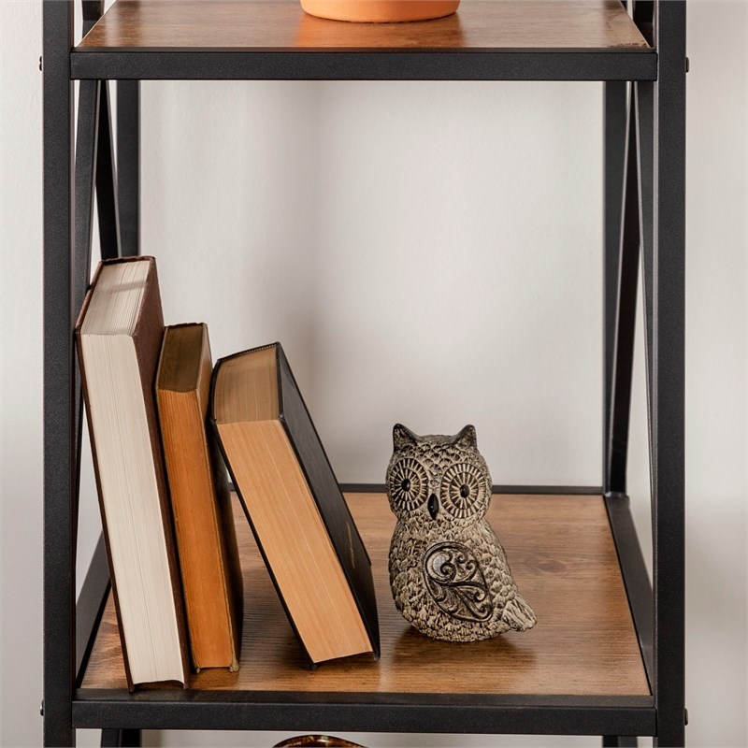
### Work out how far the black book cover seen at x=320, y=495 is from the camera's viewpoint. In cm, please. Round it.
84 cm.

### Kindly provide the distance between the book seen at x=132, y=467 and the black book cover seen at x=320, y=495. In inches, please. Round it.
4 in.

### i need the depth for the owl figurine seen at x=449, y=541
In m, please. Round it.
0.85 m.

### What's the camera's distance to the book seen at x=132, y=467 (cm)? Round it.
80 cm.

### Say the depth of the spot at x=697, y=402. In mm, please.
1097 mm.

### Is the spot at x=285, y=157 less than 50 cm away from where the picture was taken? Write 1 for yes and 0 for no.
0

